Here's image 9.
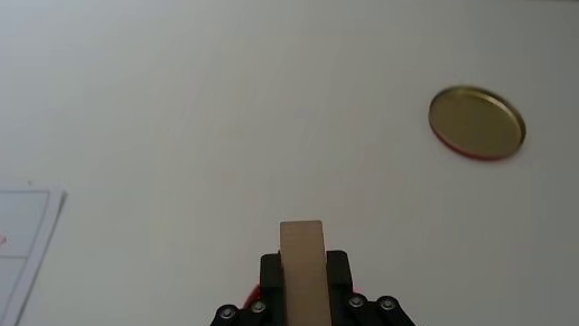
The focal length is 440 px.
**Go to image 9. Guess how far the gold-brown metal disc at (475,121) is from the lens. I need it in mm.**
289

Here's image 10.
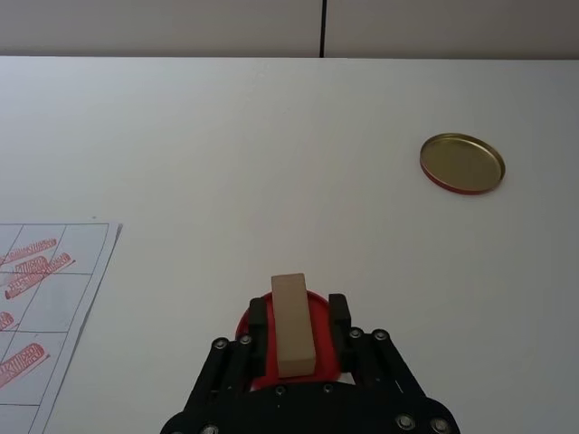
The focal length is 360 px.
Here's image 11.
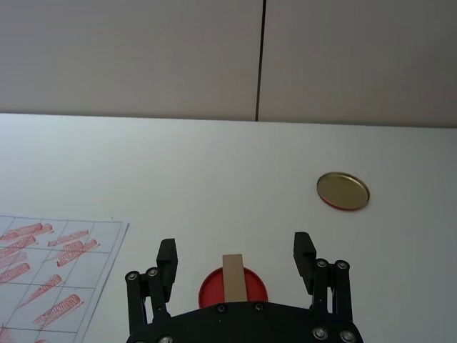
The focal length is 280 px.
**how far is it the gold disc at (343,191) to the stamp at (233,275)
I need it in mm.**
188

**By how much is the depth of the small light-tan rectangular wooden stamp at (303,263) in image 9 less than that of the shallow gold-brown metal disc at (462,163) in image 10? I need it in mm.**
110

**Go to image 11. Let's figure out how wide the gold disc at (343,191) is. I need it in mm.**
63

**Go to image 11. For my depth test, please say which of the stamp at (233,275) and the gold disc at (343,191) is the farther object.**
gold disc

